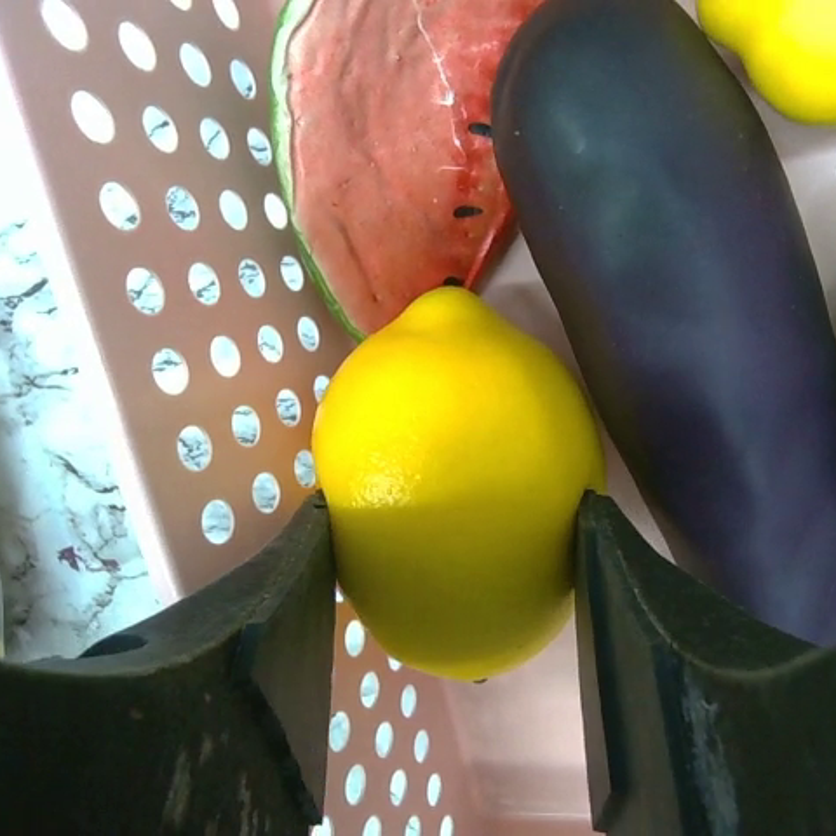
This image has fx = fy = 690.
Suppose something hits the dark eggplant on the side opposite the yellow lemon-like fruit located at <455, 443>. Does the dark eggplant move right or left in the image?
Left.
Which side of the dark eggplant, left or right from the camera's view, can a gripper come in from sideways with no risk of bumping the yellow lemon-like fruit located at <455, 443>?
Right.
